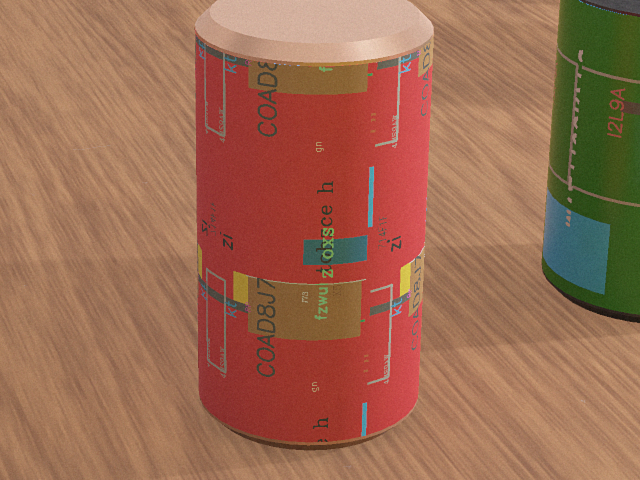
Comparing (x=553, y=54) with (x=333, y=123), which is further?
(x=553, y=54)

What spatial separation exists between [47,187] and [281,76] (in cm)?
25.0

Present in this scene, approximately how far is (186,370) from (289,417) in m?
0.063

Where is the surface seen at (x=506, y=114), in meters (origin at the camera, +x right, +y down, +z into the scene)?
(0.080, -0.054, 0.802)

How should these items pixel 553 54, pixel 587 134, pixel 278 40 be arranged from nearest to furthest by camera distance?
1. pixel 278 40
2. pixel 587 134
3. pixel 553 54

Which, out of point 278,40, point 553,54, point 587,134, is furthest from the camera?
point 553,54

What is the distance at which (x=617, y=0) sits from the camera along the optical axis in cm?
57.8

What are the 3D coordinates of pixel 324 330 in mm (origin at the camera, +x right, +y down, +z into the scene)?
(1, 25, 515)

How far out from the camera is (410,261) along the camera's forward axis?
0.524 metres

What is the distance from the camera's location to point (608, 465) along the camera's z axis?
0.530 metres

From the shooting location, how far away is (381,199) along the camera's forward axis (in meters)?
0.506

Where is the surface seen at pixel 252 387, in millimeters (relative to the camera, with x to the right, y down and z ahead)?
(-19, 42, 527)

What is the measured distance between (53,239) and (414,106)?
0.686 feet

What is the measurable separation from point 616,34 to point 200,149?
0.145 metres

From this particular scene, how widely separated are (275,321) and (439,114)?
302mm

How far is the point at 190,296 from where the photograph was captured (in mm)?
628

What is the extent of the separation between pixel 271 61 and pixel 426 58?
0.150 feet

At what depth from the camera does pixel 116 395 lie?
22.17 inches

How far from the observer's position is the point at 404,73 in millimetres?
496

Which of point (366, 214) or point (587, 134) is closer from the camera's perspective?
point (366, 214)

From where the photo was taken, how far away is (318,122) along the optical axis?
0.491 m

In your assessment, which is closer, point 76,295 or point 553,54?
point 76,295

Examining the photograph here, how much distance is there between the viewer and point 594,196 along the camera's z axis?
1.978 feet
